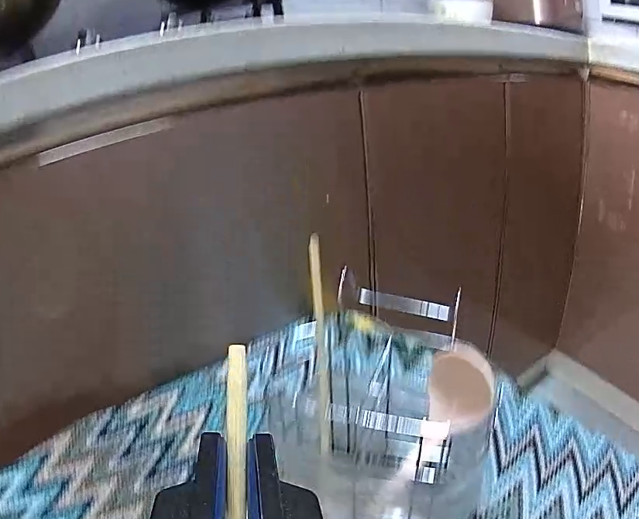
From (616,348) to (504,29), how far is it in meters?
0.717

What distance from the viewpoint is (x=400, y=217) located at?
24.04 inches

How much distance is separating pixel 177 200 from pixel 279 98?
145 millimetres

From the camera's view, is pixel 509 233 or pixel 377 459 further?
pixel 509 233

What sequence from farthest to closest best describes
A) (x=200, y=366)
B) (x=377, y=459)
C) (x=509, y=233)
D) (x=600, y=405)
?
(x=600, y=405) > (x=509, y=233) > (x=200, y=366) > (x=377, y=459)

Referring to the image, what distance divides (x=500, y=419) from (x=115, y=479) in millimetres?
348

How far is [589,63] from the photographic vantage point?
2.551ft

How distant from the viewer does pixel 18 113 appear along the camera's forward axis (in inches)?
12.57

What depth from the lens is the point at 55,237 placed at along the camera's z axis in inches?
14.75

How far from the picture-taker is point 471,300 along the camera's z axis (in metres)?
0.772

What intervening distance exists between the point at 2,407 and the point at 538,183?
0.867 m

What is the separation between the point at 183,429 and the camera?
407 mm

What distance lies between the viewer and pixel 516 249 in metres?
0.809

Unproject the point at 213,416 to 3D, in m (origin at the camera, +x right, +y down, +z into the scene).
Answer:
(-0.098, 0.147, 0.423)

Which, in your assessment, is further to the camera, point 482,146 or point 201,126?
point 482,146

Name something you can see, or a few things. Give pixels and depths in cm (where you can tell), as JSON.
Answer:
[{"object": "pinkish spoon", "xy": [456, 393], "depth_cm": 27.1}, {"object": "wire utensil basket", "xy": [386, 417]}, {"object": "wooden chopstick", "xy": [236, 417], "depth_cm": 11.5}]

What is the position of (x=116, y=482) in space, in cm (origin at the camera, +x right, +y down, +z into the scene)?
(-16.9, 18.8, 34.6)

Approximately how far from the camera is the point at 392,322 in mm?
665
